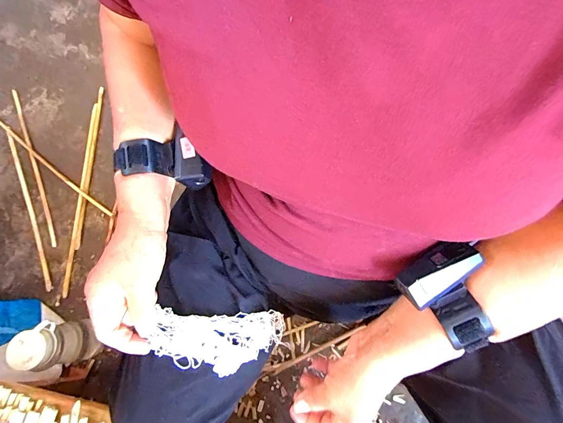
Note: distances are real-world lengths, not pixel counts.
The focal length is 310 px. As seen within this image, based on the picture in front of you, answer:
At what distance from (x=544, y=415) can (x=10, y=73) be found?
1292 mm

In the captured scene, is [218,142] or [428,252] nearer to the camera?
[218,142]

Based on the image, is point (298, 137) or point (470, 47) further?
point (298, 137)

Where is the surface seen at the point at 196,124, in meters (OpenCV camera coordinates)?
(-0.063, -0.064, 0.228)

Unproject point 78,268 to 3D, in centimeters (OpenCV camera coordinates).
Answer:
(-47.9, 13.5, 72.8)

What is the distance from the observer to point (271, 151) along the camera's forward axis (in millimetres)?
206

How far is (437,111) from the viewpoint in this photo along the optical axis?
15.4 centimetres

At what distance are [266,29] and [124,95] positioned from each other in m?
0.208

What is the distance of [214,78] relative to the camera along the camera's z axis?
0.188 m

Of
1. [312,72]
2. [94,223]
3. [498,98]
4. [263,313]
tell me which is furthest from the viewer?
[94,223]

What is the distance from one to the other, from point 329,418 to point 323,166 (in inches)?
10.69

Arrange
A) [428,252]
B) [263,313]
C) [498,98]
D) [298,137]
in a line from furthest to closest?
[263,313]
[428,252]
[298,137]
[498,98]

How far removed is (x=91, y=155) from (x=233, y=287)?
66.3 centimetres

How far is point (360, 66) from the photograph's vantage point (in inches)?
6.14

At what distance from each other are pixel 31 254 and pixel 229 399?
2.162 ft

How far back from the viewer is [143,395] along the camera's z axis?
32.6 cm

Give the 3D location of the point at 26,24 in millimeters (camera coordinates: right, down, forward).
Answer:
(-755, -551, 911)

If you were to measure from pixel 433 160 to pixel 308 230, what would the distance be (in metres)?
0.134

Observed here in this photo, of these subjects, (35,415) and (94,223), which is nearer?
(35,415)

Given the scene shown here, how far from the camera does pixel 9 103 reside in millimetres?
838

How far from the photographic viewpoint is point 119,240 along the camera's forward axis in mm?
280

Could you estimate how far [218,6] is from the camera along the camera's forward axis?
0.164m

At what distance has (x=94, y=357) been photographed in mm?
668
